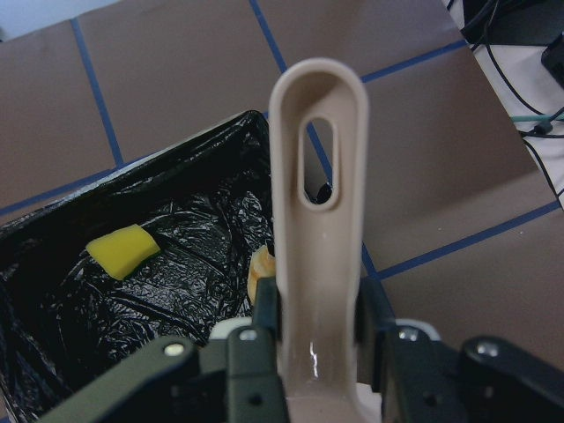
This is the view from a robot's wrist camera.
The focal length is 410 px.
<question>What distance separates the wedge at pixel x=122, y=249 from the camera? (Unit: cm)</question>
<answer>About 46.7 cm</answer>
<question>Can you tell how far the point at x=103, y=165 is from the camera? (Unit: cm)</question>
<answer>About 50.9 cm</answer>
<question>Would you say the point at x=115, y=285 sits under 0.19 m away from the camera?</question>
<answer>No</answer>
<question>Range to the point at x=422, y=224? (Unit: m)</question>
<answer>About 0.481 m</answer>
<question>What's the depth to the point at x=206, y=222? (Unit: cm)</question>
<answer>About 47.9 cm</answer>
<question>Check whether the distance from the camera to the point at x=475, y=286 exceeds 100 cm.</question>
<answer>No</answer>
